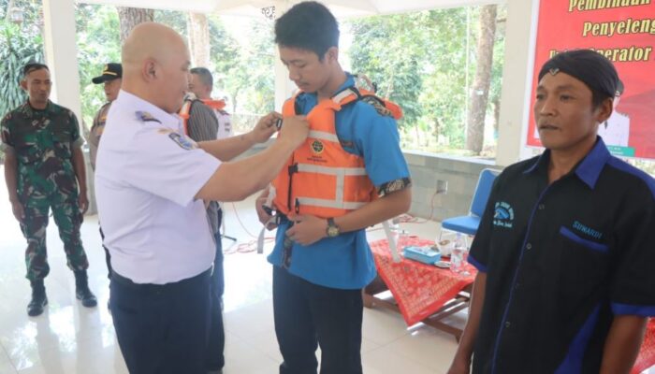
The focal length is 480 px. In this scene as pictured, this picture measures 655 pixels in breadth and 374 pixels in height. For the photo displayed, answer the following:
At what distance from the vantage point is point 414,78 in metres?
11.0

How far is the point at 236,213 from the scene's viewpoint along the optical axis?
627cm

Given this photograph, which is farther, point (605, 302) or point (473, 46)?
point (473, 46)

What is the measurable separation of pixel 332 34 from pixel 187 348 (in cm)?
109

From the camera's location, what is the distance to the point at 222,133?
3.24 metres

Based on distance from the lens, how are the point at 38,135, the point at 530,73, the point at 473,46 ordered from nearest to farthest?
the point at 38,135 < the point at 530,73 < the point at 473,46

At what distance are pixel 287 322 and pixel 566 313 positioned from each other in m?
0.92

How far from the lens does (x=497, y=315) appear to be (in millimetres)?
1271

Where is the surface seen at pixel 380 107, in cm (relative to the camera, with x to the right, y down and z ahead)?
(17, -26, 157)

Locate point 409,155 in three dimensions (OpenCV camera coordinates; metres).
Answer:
(1.02, -0.39, 6.04)

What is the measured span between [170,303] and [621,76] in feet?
13.9

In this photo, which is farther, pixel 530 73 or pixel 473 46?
pixel 473 46

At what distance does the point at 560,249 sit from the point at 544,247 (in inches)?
1.5

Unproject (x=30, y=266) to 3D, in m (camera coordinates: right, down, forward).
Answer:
(-2.04, 0.54, 3.34)

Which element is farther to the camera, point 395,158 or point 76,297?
point 76,297

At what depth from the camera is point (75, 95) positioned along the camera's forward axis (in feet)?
17.7

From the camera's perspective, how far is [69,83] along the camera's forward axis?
5.36 metres

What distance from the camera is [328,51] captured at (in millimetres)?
1533

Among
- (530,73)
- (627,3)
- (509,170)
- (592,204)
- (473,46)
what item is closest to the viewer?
(592,204)

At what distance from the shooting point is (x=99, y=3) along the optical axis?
6000 mm

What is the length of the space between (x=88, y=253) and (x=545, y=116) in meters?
4.49

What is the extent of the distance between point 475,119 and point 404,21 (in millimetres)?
2831

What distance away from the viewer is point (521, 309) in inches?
46.7
